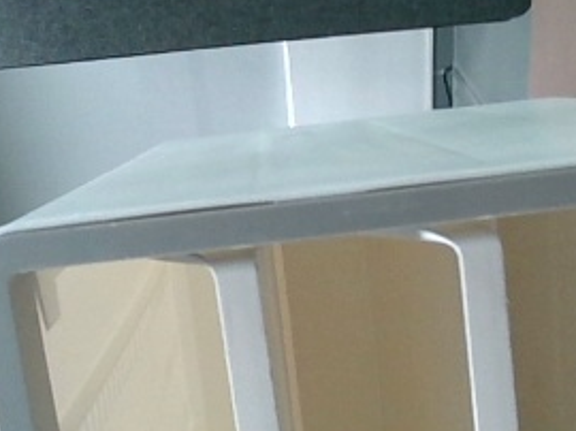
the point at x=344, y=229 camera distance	21.8 cm
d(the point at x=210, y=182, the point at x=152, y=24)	253.5 cm
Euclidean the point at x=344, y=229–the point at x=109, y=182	13.5 cm
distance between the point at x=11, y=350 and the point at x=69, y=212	4.0 cm
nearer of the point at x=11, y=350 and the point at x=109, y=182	the point at x=11, y=350
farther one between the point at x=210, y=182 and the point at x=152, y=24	the point at x=152, y=24
